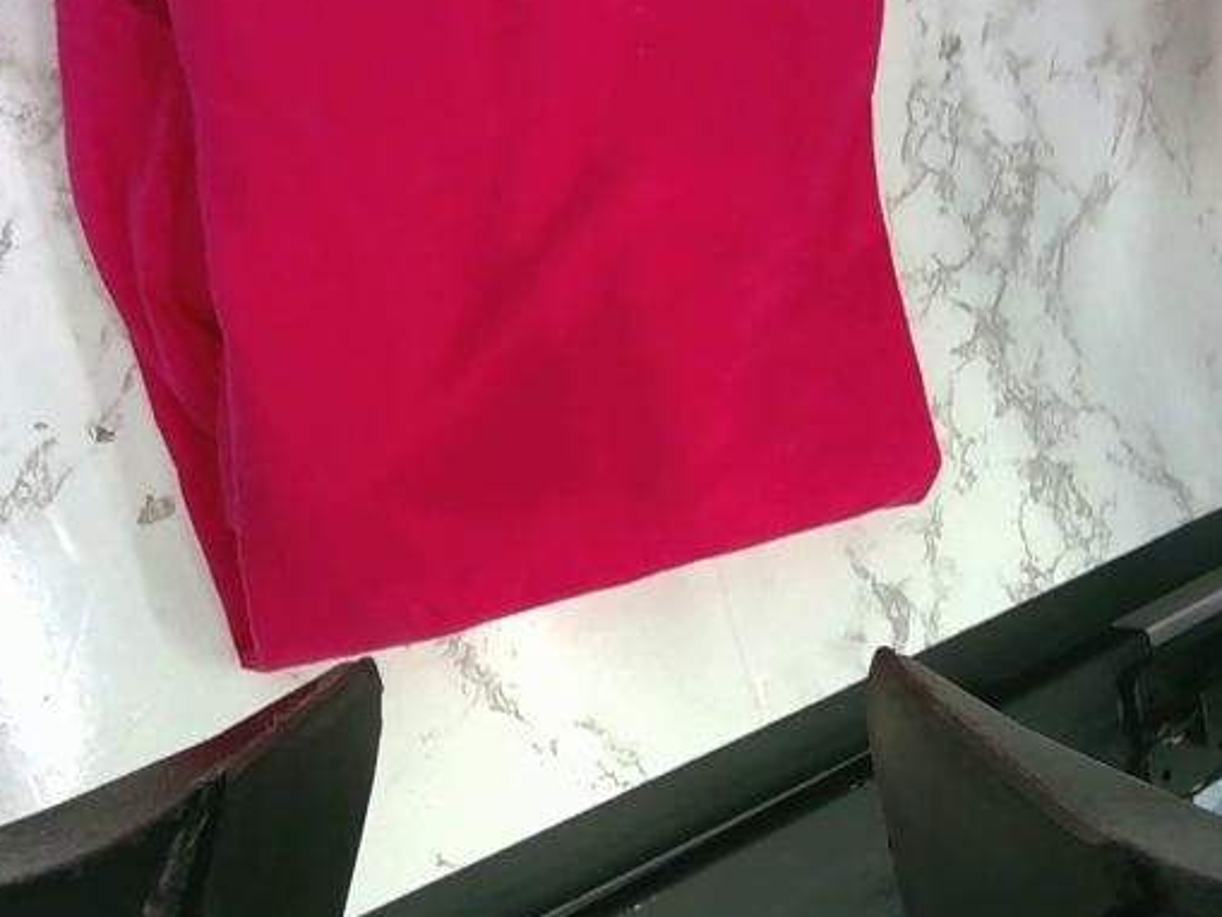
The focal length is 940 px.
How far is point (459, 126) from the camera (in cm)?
26.6
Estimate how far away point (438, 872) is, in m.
0.307
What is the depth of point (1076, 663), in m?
0.421
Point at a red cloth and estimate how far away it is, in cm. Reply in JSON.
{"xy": [502, 277], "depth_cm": 27.7}
